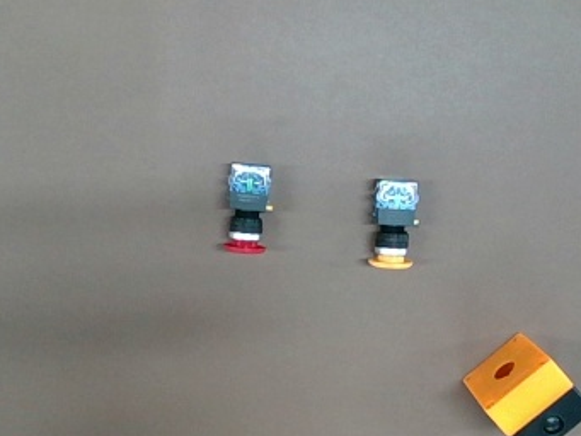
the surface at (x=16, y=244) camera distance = 0.59 meters
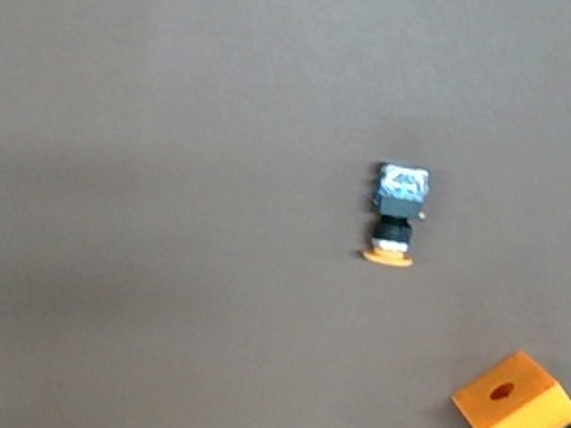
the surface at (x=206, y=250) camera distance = 0.60 meters
